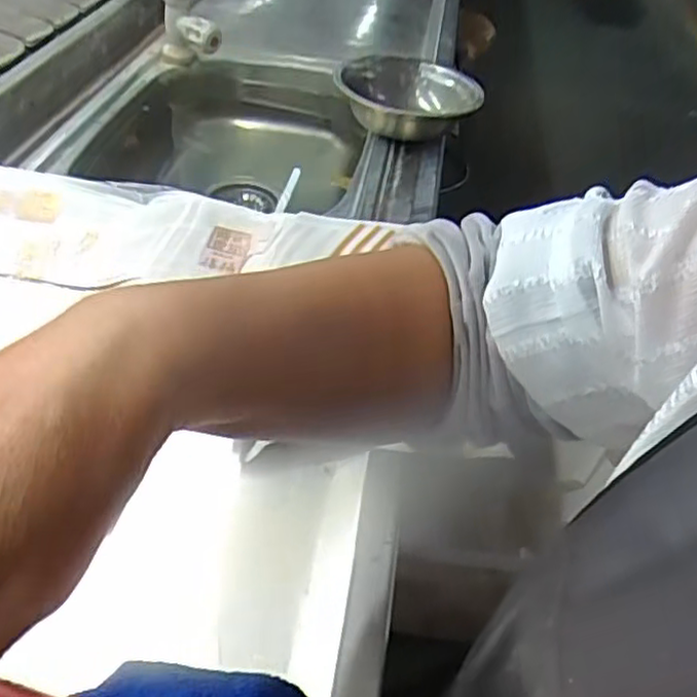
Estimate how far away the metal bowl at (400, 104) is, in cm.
83.2
